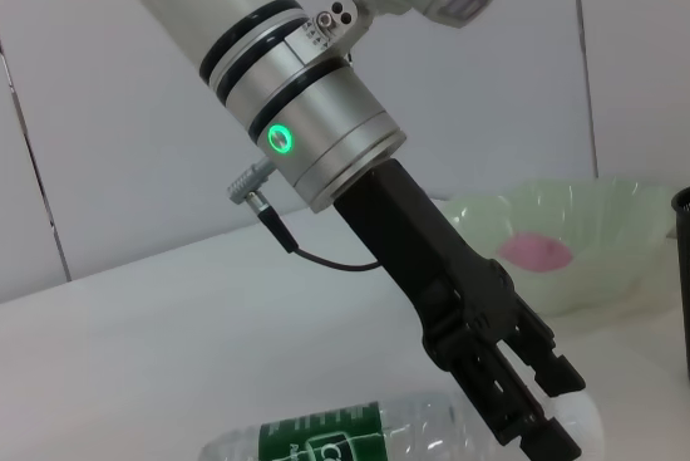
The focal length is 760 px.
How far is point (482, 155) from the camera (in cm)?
85.0
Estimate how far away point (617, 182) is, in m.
0.647
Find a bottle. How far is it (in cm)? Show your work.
Position in the image: (417, 450)
Opposite edges: (200, 452), (602, 449)
Span in the image = √((602 - 200)² + (452 - 449)²) = 402 px
True span ≈ 18.4 cm
Distance = focal length · true span / span in the image = 760 · 18.4 / 402 = 34.8 cm
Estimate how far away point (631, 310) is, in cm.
53.6
